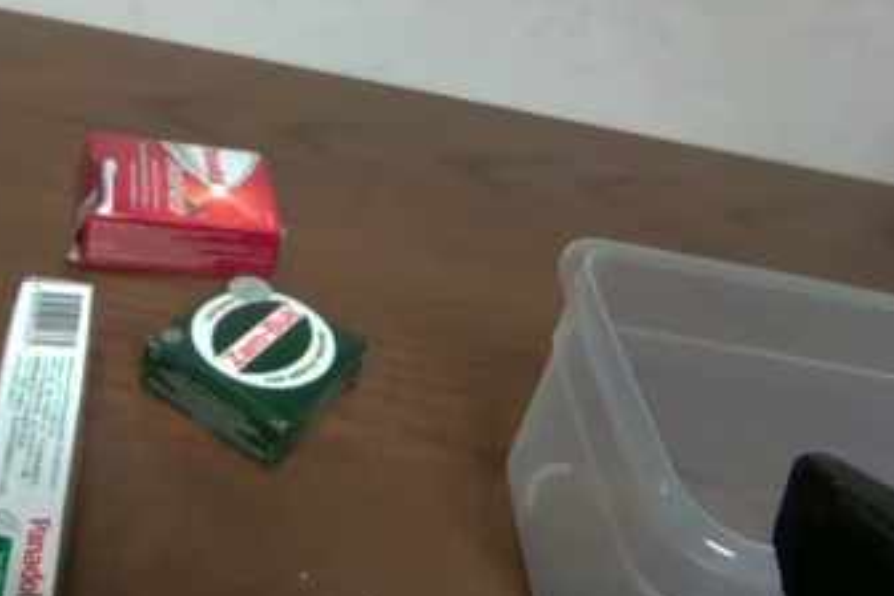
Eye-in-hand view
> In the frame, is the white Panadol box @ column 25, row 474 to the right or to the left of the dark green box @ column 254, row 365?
left
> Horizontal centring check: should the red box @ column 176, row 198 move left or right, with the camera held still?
right
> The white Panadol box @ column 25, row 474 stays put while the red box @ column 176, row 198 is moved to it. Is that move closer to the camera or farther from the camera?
closer
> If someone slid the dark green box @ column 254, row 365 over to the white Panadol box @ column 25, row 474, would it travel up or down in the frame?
down
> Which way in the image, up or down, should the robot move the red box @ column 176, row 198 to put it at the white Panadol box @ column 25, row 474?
down
